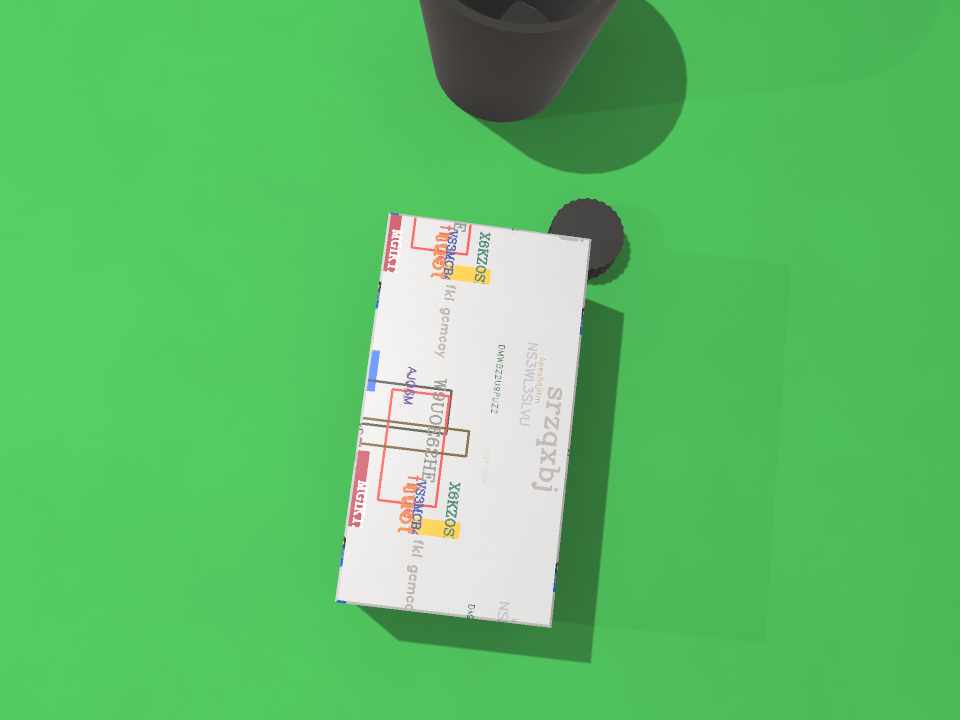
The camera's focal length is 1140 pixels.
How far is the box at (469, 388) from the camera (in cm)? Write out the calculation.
Real size: about 12.4 cm
Edge pixels: (443, 614), (489, 226)
Size in pixels = sqrt((489 - 443)^2 + (614 - 226)^2) = 391 px
Depth = focal length * real size / size in pixels = 1140 * 12.4 / 391 = 36.2 cm
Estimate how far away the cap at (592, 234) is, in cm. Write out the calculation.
Real size: about 2.8 cm
Edge pixels: (567, 204), (613, 260)
Size in pixels = sqrt((613 - 567)^2 + (260 - 204)^2) = 72 px
Depth = focal length * real size / size in pixels = 1140 * 2.8 / 72 = 44.3 cm
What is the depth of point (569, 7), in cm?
43.7
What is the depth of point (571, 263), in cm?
37.2
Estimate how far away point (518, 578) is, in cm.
35.2
